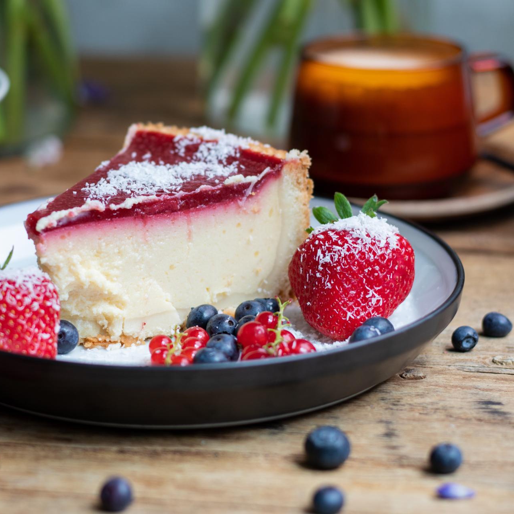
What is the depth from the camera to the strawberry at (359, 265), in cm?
55.8
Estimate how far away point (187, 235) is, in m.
0.587
